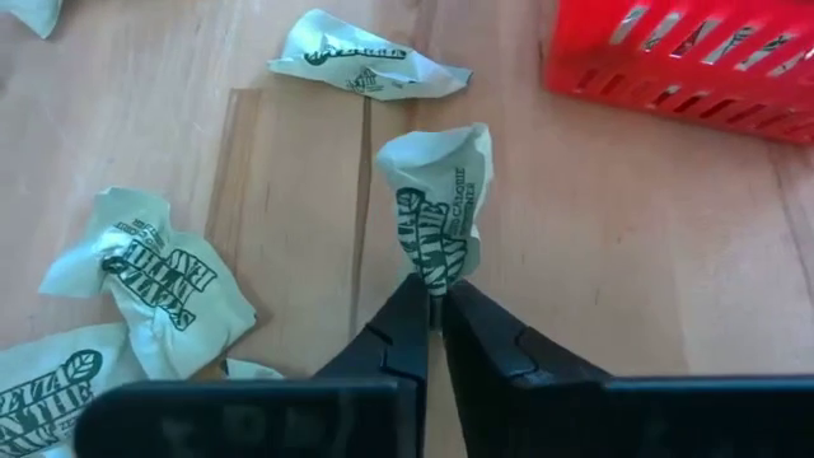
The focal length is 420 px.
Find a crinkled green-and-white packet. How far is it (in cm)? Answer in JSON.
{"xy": [434, 164], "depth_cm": 9.0}
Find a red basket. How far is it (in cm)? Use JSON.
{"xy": [705, 61], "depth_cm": 9.3}
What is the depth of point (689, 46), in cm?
9.0
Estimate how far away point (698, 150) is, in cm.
12.1
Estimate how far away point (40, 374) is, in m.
0.102
